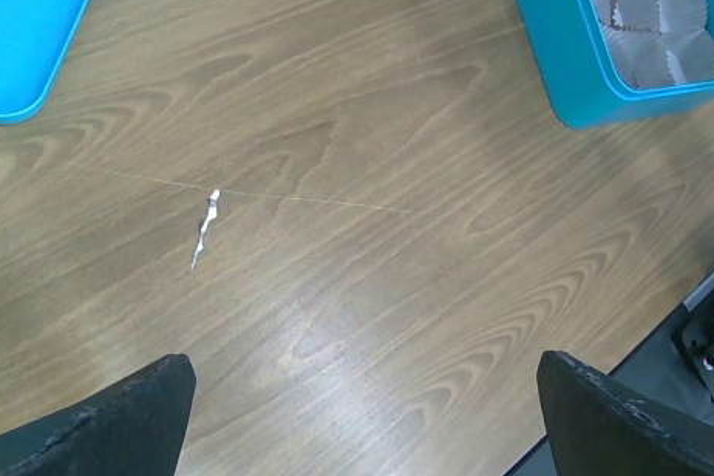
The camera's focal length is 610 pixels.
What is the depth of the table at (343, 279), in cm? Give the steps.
Real size ≈ 37.2 cm
Opposite edges: (88, 13), (515, 458)
Size in pixels = √((515 - 88)² + (458 - 13)²) = 617 px
Distance from the camera = focal length × real size / size in pixels = 610 × 37.2 / 617 = 36.8 cm
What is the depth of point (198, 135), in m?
0.345
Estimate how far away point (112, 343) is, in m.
0.307
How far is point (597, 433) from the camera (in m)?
0.112
